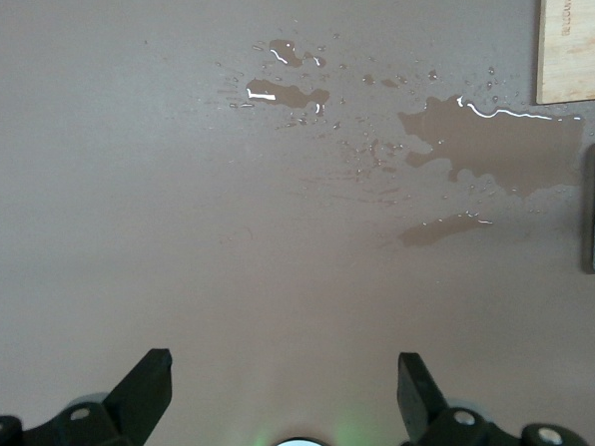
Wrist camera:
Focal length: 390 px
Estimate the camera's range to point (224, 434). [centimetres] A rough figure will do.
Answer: From the lens, point (224, 434) is about 71 centimeters away.
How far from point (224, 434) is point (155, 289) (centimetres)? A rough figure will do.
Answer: The distance from point (155, 289) to point (224, 434) is 30 centimeters.
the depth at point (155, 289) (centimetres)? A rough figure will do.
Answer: Point (155, 289) sits 65 centimeters from the camera.
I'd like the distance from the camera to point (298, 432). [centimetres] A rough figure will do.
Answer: Point (298, 432) has a depth from the camera of 70 centimeters.
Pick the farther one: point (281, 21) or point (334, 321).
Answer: Measured from the camera, the farther of point (281, 21) and point (334, 321) is point (334, 321).
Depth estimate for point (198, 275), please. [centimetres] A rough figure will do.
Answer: The picture puts point (198, 275) at a depth of 64 centimeters.
